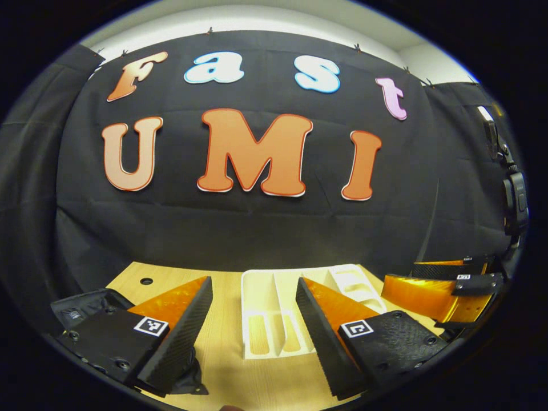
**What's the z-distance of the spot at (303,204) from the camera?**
It's about 63.5 centimeters away.

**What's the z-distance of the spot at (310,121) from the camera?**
It's about 56.4 centimeters away.

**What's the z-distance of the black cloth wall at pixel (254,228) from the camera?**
It's about 63.4 centimeters away.

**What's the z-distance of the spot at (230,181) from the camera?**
It's about 56.0 centimeters away.

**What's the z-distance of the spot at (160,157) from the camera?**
It's about 50.1 centimeters away.

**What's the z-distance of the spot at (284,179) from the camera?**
It's about 59.1 centimeters away.

